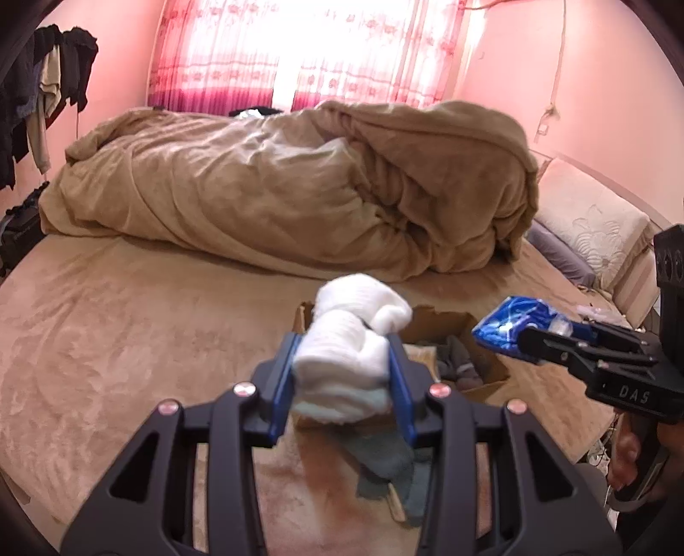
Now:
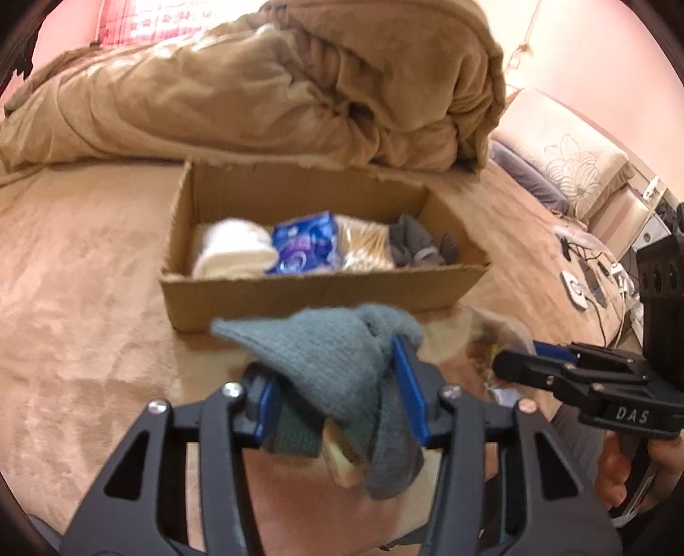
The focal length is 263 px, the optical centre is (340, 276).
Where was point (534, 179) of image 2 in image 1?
[563, 256]
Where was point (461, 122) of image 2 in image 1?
[500, 225]
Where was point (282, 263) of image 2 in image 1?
hidden
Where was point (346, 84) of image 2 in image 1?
[407, 209]
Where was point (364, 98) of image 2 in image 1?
[421, 221]
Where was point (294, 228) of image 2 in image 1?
hidden
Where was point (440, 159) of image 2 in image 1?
[481, 260]
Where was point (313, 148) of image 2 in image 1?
[378, 265]
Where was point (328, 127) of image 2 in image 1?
[391, 245]
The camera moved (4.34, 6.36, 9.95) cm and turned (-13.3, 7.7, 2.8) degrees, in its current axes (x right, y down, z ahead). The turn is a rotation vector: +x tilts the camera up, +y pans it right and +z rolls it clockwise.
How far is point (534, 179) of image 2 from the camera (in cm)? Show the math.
In image 1: (563, 256)
Lens distortion: too large to triangulate
Depth by eye ≈ 82.6 cm
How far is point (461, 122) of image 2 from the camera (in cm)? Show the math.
In image 1: (500, 225)
Lens distortion: too large to triangulate
Depth by eye ≈ 45.3 cm
